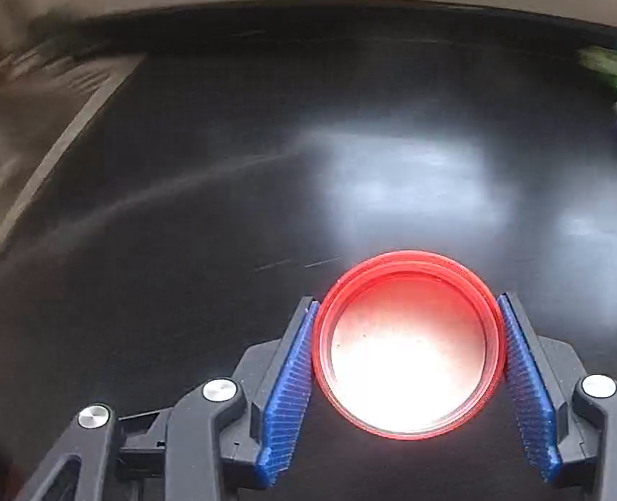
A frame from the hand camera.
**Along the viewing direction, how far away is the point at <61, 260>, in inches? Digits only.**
13.9

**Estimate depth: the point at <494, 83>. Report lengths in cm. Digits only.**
35.7

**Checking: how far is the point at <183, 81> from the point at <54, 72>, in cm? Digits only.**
26.3

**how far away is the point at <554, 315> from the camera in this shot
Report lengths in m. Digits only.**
0.240

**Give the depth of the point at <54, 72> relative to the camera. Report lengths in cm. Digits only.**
53.5

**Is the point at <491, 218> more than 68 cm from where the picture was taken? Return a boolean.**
False

